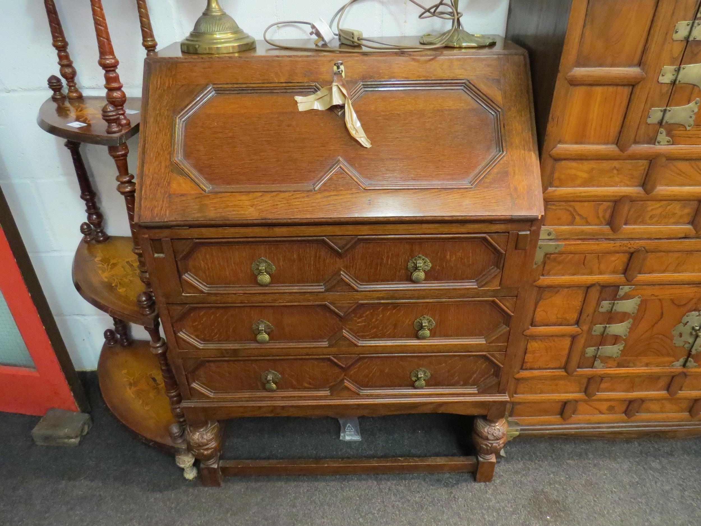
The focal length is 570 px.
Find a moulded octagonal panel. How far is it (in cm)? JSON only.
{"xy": [324, 144], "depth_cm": 107.7}
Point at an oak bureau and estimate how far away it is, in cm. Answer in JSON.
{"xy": [338, 242], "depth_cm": 106.7}
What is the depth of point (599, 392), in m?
1.400
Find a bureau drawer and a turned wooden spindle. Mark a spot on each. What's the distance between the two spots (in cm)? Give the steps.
Bureau drawer: pixel (342, 323), depth ≈ 117.4 cm
Turned wooden spindle: pixel (126, 191), depth ≈ 107.8 cm
Gap across the image ≈ 48.1 cm
Depth gap = 117.4 − 107.8 = 9.6 cm
Distance = √(gap across the image² + depth gap²) = √(48.1² + 9.6²) = 49.0 cm
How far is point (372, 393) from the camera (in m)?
1.277
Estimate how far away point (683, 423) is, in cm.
145.2
